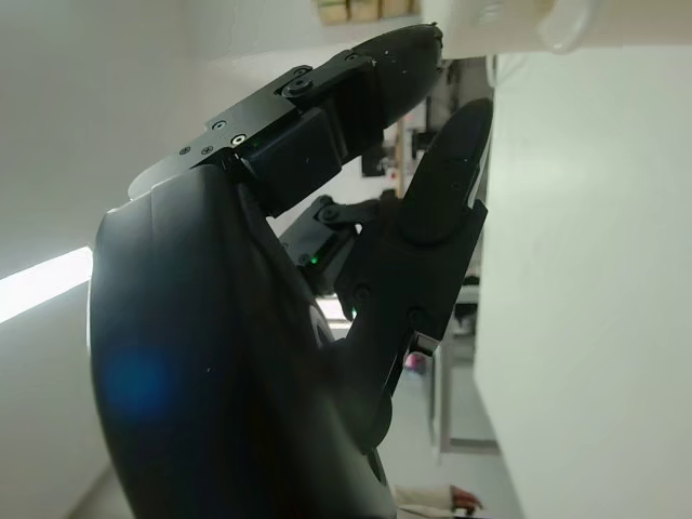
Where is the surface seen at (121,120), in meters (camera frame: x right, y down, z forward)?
(-1.558, -0.942, 2.305)

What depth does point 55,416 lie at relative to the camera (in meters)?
1.954

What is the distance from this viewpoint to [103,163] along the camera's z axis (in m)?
2.213

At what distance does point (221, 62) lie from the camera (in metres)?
3.127

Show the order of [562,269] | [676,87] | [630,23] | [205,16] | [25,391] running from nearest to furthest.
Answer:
[630,23] < [676,87] < [562,269] < [25,391] < [205,16]

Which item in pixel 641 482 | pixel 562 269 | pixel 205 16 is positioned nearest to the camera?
pixel 641 482

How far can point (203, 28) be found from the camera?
292.7 cm

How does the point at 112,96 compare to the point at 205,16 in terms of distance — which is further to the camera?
the point at 205,16

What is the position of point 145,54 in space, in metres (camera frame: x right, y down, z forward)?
(-1.460, -1.493, 2.419)

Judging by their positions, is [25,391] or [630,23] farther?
[25,391]

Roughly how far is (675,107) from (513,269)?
1.116 ft

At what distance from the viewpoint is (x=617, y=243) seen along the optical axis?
0.261 metres

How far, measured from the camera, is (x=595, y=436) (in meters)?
0.311

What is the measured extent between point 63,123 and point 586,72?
2.621 meters

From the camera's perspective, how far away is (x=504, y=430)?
60.3 cm

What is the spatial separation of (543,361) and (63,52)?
2796 mm

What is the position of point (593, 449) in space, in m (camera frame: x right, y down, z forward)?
(0.255, 0.198, 0.314)

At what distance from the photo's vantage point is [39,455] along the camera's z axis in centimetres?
187.7

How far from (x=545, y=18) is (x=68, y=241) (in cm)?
265.7

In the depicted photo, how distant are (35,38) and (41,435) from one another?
2335mm

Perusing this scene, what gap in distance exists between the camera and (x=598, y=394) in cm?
30.1

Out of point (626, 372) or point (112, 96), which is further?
point (112, 96)

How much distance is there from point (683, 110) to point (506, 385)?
51.8 cm
